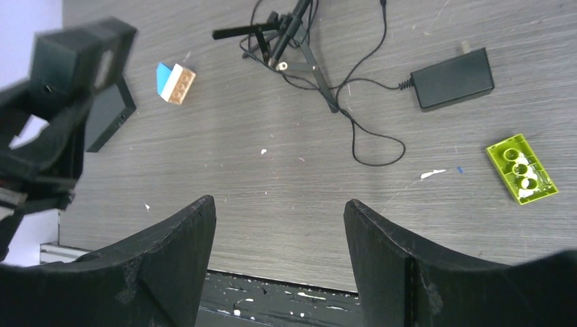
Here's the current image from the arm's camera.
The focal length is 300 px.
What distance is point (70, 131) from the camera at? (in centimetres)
22.2 cm
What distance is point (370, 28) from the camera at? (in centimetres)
38.0 cm
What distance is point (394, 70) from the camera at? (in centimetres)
36.4 cm
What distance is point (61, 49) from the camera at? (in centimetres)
21.0 cm
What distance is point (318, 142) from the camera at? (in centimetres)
40.8 cm
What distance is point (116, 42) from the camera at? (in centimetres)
27.7 cm
